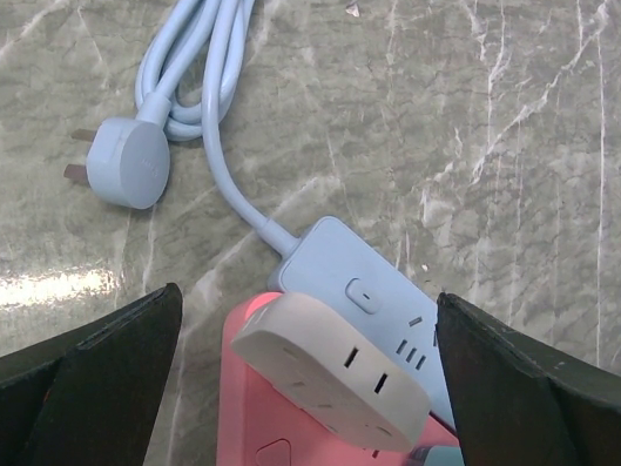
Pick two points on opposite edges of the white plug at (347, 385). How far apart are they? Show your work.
True size ≈ 6.4 cm
Edge pixels: (258, 309), (415, 444)
Size in pixels = √((415 - 258)² + (444 - 309)²) = 207 px
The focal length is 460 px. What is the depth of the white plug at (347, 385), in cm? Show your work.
Distance from the camera = focal length · true size / size in pixels = 460 · 6.4 / 207 = 14.2 cm
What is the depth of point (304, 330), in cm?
13.6
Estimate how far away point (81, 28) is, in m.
0.21
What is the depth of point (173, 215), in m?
0.21
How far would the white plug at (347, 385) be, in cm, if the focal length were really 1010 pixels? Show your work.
Distance from the camera = focal length · true size / size in pixels = 1010 · 6.4 / 207 = 31.2 cm
